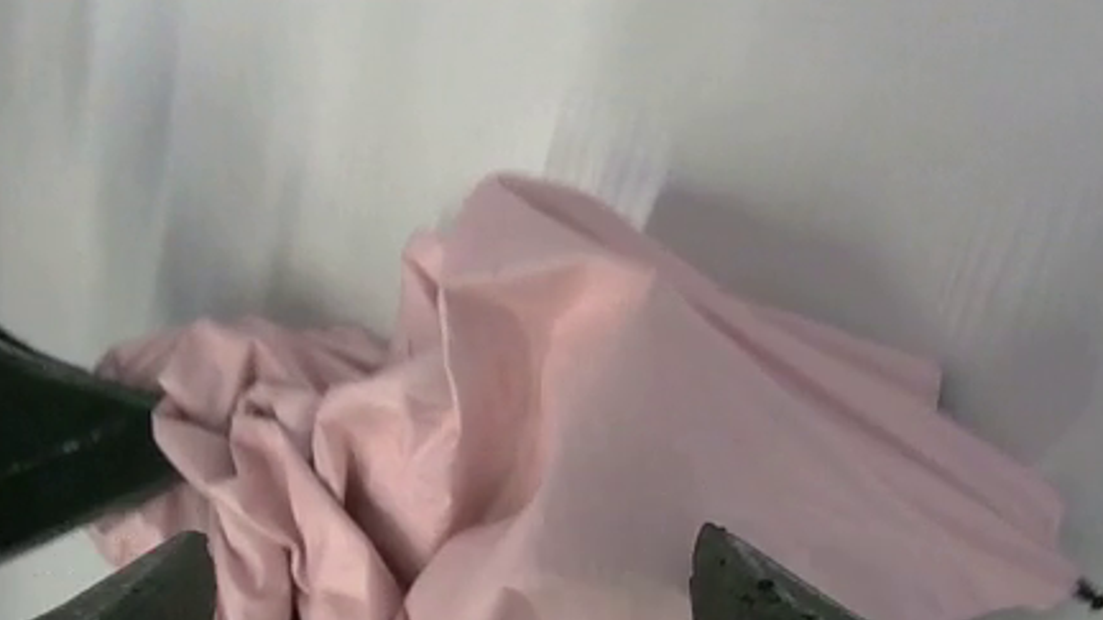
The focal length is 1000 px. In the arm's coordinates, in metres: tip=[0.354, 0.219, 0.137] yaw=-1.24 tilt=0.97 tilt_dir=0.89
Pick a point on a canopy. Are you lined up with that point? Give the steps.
Canopy: at (634, 437)
Going straight down, the gripper lands at: (639, 500)
Error right in the image ≈ -0.003 m
Error up in the image ≈ 0.012 m
Image right, in the arm's axes = (cos(yaw), sin(yaw)) = (cos(-1.24), sin(-1.24)) = (0.325, -0.946)
Image up, in the arm's axes = (-sin(yaw), cos(yaw)) = (0.946, 0.325)
Move = error right × image right + error up × image up = -0.003 × (0.325, -0.946) + 0.012 × (0.946, 0.325) = (0.010, 0.007) m
New position = tip + move = (0.354, 0.219) + (0.010, 0.007) = (0.364, 0.226) m
Length of the move = √(0.010² + 0.007²) = 0.012 m
Lined up (within 0.02 m)? 0.012 < 0.02, so yes
